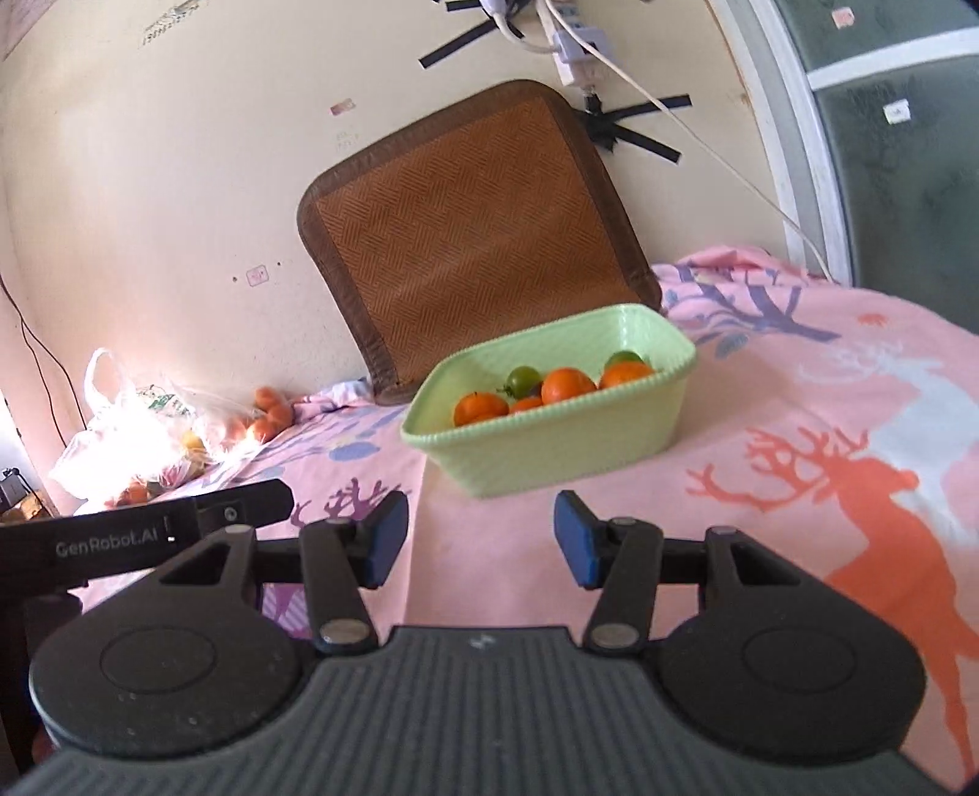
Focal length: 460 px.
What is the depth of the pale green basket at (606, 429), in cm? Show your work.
Real span ≈ 14.8 cm
Opposite edges: (410, 445), (694, 364)
Span in the image = √((694 − 410)² + (445 − 364)²) = 295 px
Depth = focal length × real span ÷ span in the image = 460 × 14.8 ÷ 295 = 23.1 cm
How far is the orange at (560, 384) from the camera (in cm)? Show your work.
Real span ≈ 2.9 cm
Opposite edges: (541, 390), (587, 377)
Span in the image = √((587 − 541)² + (390 − 377)²) = 48 px
Depth = focal length × real span ÷ span in the image = 460 × 2.9 ÷ 48 = 27.8 cm
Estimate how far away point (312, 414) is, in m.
0.59
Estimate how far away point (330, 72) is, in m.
0.47
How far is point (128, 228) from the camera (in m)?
0.53
